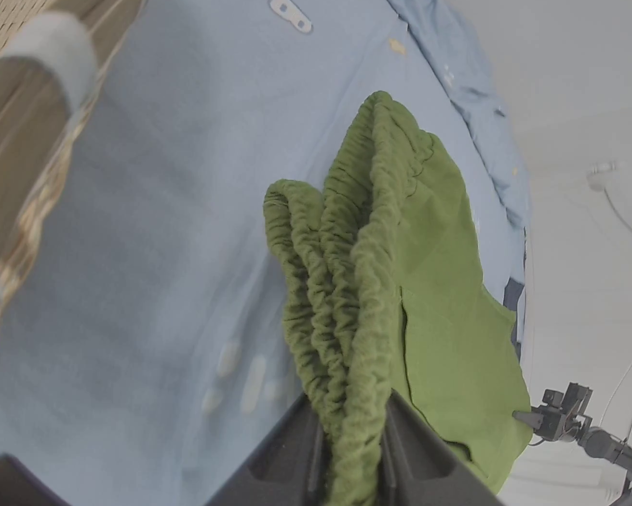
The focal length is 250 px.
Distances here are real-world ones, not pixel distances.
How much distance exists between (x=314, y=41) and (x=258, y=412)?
25.1 centimetres

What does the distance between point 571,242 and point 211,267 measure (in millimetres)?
1296

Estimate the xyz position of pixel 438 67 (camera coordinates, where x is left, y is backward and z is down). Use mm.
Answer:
(-208, -351, -336)

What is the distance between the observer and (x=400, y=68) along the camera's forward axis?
261mm

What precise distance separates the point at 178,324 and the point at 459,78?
560 millimetres

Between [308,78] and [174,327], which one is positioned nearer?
[174,327]

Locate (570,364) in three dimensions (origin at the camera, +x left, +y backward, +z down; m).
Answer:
(-0.908, -0.575, 0.413)

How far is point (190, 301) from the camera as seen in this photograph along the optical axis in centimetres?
9.9

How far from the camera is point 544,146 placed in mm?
1009

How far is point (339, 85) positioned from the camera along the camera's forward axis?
176mm

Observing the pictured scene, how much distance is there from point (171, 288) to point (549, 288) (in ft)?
3.974

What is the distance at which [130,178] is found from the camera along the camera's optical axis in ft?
0.286

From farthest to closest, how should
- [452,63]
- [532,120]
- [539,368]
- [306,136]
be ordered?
[532,120] > [539,368] > [452,63] > [306,136]

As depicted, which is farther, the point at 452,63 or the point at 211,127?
the point at 452,63

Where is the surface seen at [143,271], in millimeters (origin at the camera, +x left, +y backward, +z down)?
(68, -88, 7)

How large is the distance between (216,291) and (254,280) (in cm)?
1.9

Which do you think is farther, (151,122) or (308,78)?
(308,78)

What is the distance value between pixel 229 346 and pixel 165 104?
0.112 meters

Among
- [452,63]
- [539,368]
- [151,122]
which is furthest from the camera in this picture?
[539,368]

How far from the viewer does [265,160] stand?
129 millimetres

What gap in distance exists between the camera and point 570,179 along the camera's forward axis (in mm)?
825

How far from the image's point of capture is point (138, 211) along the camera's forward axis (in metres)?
0.089

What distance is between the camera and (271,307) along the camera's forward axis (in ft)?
0.397
